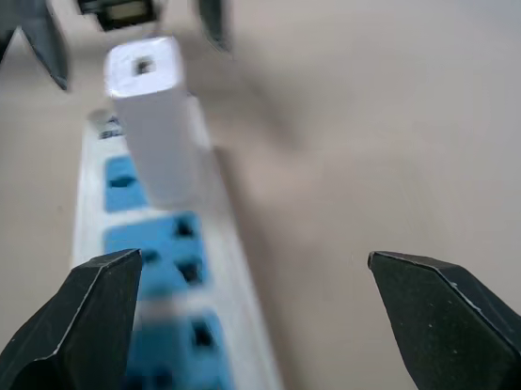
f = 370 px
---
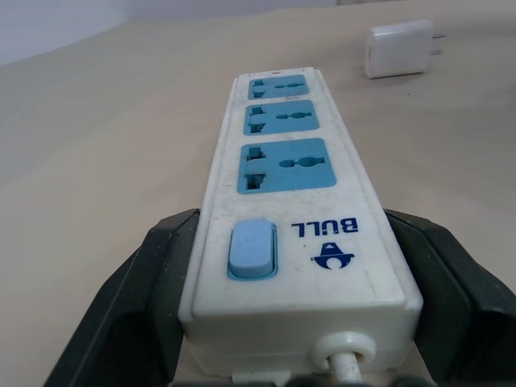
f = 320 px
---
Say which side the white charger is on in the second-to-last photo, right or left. left
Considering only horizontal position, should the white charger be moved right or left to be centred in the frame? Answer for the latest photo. left
